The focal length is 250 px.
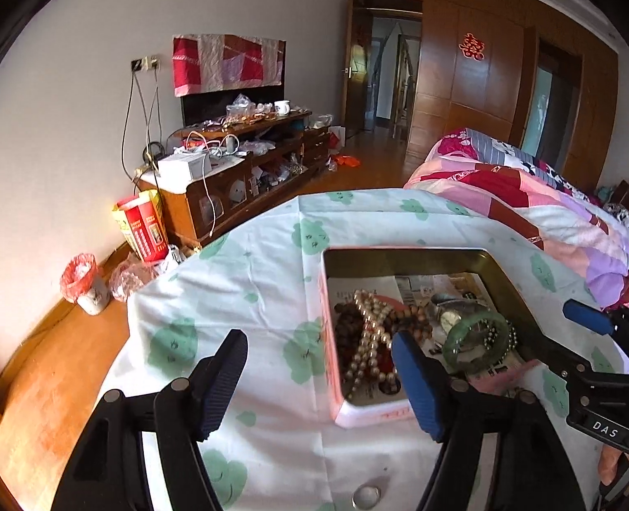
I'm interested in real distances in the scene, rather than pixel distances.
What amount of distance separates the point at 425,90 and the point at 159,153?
2.730m

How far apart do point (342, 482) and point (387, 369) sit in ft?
0.289

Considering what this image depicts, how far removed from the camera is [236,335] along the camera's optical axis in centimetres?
10.3

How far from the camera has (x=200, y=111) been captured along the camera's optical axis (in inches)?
45.43

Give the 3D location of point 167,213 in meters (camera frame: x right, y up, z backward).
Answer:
(-0.740, 0.217, -1.115)

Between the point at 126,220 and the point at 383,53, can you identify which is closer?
the point at 126,220

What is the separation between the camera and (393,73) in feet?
12.219

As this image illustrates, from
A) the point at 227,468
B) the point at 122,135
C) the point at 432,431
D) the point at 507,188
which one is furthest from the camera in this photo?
the point at 122,135

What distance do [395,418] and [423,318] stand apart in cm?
8.7

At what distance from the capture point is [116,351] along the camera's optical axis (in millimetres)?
743

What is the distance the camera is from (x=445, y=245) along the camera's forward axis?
32.0cm

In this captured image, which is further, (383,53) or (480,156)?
(383,53)

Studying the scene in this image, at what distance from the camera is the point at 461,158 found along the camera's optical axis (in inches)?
35.65

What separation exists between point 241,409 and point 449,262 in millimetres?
252

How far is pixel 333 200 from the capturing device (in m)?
0.382

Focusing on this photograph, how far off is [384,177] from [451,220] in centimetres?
194.1

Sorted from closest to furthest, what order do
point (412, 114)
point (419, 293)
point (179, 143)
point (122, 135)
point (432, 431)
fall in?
point (432, 431) < point (419, 293) < point (122, 135) < point (179, 143) < point (412, 114)

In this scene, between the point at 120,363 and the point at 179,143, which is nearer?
the point at 120,363

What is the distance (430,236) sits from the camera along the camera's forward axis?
13.02 inches

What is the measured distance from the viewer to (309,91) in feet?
6.799

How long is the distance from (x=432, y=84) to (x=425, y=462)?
3.179 metres

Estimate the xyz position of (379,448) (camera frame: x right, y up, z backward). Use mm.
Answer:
(45, -133, -135)

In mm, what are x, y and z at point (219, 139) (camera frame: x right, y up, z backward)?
(-468, 575, -1104)
